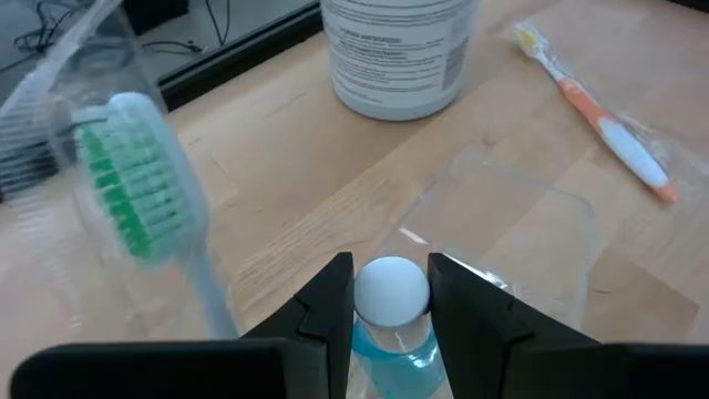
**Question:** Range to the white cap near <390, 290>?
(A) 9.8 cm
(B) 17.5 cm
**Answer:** A

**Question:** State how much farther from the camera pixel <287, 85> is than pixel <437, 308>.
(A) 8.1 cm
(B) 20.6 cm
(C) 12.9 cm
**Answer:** B

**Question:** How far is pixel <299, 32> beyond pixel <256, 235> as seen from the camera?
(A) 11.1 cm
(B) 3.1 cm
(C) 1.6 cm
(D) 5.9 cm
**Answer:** A

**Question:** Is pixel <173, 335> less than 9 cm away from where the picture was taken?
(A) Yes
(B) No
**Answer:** B

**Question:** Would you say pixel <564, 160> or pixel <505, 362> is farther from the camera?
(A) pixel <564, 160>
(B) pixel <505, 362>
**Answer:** A

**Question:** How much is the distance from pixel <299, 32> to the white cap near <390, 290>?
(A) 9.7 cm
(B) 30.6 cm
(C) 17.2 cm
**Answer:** B

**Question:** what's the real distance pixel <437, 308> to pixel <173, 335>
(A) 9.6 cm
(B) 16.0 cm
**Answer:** B

